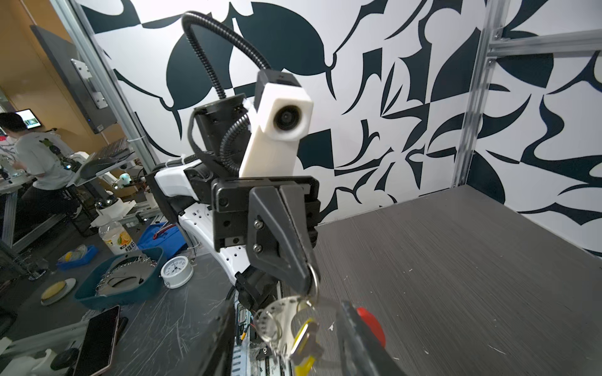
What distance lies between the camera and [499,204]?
0.653 m

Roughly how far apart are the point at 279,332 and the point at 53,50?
69.3 centimetres

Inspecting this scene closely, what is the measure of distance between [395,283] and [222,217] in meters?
0.508

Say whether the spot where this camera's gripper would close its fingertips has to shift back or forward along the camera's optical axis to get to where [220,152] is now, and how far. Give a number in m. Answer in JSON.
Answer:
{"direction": "forward", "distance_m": 0.144}

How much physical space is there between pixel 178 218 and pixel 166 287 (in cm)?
29.2

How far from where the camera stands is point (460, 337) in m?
0.403

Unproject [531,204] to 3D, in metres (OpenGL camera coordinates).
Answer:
(0.696, -0.037, -0.598)

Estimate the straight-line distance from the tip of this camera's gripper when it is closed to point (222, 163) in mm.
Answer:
180

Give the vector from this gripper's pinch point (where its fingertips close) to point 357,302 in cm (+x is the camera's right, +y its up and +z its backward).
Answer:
(16.9, -19.9, -40.5)

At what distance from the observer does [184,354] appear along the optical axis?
479mm

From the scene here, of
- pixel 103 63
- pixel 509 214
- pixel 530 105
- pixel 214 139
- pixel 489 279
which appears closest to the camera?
pixel 214 139

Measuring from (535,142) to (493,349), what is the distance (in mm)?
516

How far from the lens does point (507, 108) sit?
60.9cm

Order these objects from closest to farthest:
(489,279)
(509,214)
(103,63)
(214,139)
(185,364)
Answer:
(185,364) → (214,139) → (489,279) → (103,63) → (509,214)

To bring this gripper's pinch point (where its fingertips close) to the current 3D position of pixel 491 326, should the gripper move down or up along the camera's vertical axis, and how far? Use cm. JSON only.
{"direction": "down", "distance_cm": 19.6}

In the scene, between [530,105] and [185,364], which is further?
[530,105]

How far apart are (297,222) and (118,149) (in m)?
0.805

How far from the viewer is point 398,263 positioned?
0.560 meters

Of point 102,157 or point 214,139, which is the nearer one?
point 214,139

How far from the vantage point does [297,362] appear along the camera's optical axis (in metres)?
0.124

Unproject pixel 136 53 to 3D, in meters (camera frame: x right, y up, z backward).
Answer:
(-0.369, 0.317, -0.521)

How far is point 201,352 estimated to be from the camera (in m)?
0.065

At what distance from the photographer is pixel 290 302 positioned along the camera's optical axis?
138 mm

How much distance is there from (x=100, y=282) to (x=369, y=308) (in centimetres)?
81.0

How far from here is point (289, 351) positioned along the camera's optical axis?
0.415 feet

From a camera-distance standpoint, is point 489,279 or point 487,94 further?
point 487,94

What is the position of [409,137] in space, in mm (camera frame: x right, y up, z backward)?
(421, 170, -720)
